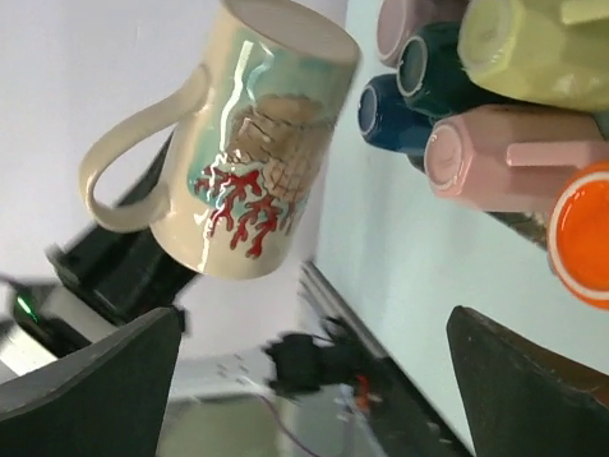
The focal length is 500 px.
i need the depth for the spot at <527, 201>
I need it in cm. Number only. 36.4
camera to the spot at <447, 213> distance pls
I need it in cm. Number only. 55.8
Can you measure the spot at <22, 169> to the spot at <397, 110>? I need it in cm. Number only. 66.4
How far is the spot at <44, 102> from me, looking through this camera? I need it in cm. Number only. 81.4
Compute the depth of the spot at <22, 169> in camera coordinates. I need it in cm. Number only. 83.6
